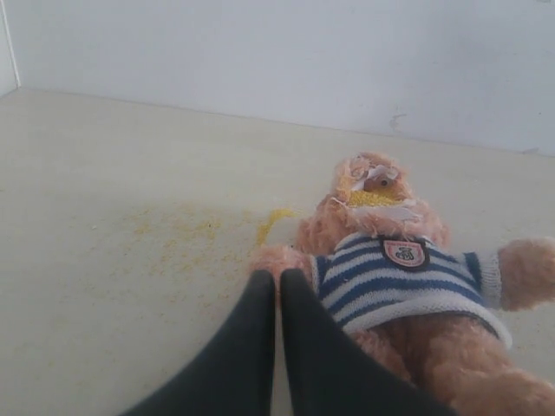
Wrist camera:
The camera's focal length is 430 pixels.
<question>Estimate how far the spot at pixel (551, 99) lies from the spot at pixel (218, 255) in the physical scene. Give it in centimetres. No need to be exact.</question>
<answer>53</answer>
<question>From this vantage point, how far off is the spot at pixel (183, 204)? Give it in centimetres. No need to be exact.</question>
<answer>46</answer>
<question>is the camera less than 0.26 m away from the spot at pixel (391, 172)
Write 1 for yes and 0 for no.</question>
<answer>0</answer>
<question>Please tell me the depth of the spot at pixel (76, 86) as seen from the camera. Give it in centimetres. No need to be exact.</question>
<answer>68</answer>
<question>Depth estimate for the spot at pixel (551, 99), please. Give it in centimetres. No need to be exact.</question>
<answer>62</answer>
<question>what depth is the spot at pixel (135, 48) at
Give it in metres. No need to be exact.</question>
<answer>0.63</answer>
